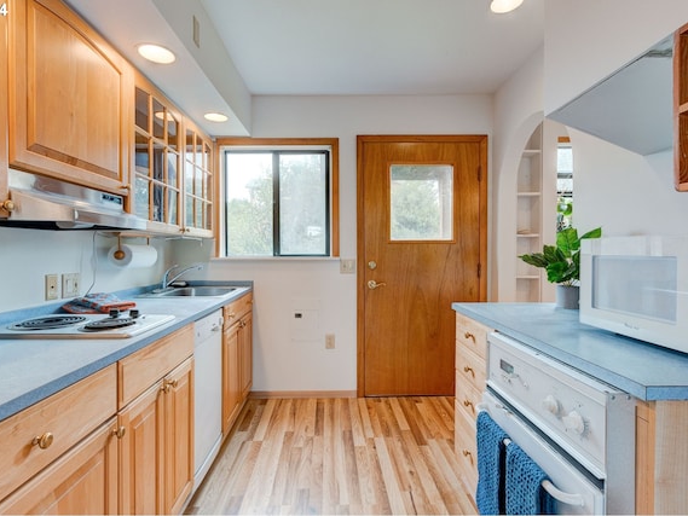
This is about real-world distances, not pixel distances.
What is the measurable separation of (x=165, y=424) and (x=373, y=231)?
192 cm

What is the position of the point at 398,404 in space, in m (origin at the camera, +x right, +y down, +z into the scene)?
(0.42, 1.12, 2.65)

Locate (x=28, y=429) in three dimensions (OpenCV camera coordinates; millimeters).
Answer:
(-643, 350, 694)

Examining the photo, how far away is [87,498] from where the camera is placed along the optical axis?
2.89 ft

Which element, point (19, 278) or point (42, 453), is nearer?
point (42, 453)

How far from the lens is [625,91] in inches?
41.8

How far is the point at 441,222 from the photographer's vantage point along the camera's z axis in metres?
2.82

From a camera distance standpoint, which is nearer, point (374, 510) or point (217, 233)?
point (374, 510)

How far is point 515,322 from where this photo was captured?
52.9 inches

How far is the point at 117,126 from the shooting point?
1.45 meters

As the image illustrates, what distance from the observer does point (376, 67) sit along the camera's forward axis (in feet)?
7.64

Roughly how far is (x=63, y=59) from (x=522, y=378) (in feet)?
6.17

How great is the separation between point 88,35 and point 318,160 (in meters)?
1.74

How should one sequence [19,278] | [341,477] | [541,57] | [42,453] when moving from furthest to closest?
[541,57], [341,477], [19,278], [42,453]

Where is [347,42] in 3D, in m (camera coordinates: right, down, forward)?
(0.02, -1.28, 2.06)

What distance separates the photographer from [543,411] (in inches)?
40.4

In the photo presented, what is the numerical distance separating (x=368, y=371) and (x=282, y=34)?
2395 mm

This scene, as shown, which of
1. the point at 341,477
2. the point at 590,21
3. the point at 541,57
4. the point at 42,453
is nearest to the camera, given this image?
the point at 42,453

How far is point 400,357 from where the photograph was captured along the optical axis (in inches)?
109

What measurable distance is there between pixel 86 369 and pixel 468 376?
1494 mm

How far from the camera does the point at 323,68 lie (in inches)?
92.2

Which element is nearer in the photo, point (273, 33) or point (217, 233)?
point (273, 33)

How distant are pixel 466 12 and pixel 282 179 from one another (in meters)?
1.67
